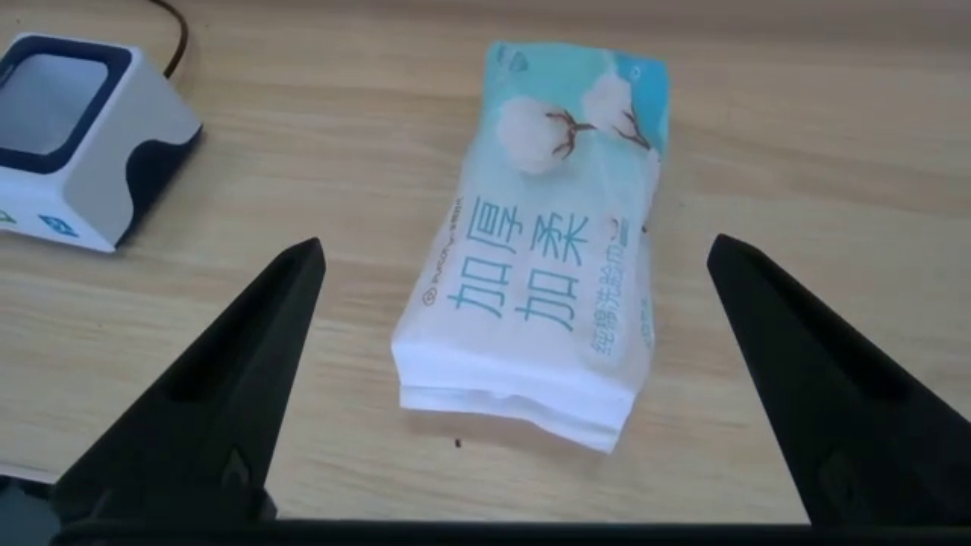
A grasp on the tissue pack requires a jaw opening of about 9.7 cm.
